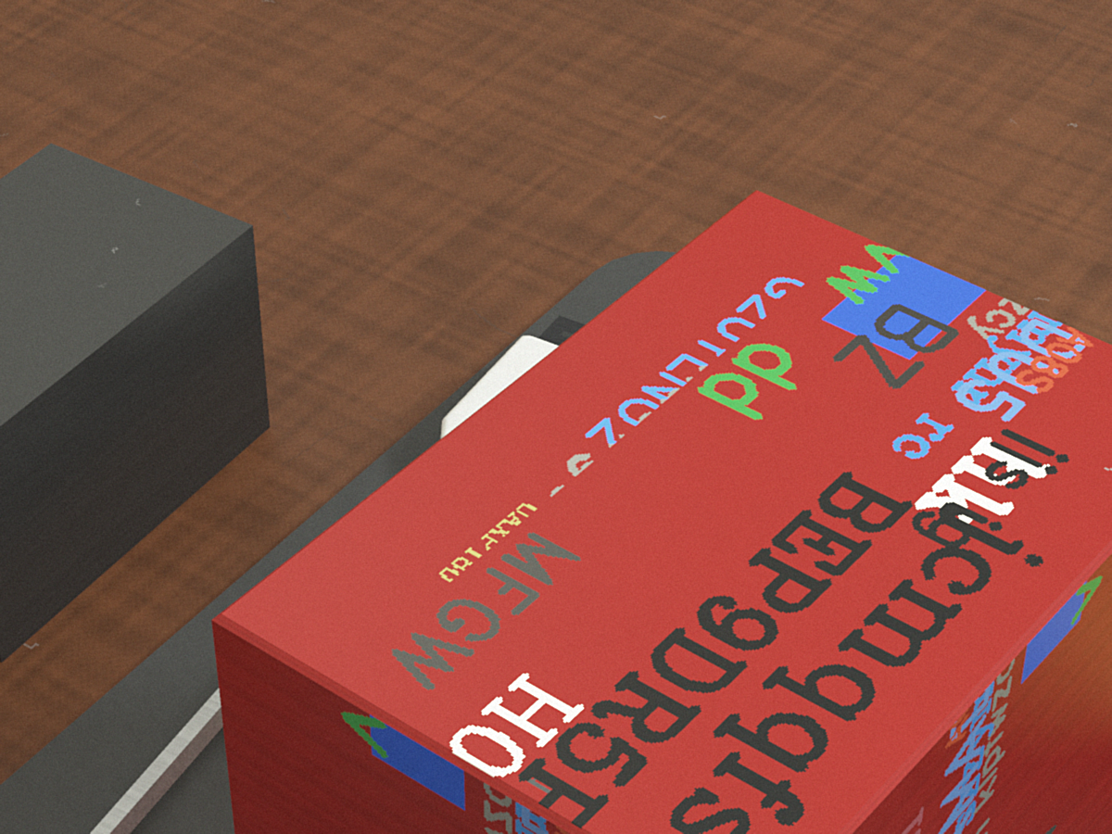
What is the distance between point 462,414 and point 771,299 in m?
0.12

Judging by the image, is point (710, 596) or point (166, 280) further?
point (166, 280)

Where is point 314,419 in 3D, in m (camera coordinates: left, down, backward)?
(0.040, 0.000, -0.455)

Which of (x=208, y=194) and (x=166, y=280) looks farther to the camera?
(x=208, y=194)

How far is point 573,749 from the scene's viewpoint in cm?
27.6

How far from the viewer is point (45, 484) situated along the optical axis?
0.40 meters

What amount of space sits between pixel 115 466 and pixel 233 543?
0.03 metres

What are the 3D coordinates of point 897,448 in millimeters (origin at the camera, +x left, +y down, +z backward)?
(-39, 4, -313)

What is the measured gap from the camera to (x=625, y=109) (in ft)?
1.73

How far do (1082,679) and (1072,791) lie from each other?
0.071ft

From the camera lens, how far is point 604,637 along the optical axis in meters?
0.29

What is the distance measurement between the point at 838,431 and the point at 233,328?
146 mm

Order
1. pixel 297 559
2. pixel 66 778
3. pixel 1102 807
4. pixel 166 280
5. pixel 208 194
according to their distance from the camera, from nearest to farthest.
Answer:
pixel 297 559 → pixel 1102 807 → pixel 66 778 → pixel 166 280 → pixel 208 194

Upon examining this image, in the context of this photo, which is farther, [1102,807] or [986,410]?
[1102,807]

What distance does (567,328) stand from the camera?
46.1 centimetres

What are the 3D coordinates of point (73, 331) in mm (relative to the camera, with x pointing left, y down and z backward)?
(72, -13, -406)

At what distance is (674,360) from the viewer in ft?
1.07

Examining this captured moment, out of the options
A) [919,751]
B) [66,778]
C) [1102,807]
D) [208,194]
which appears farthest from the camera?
[208,194]

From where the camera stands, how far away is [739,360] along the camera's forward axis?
12.79 inches

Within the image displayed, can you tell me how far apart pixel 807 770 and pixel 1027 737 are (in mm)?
39

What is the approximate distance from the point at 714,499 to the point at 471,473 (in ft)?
0.09

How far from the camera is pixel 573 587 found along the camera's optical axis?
0.29 m

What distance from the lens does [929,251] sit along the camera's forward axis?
492 millimetres
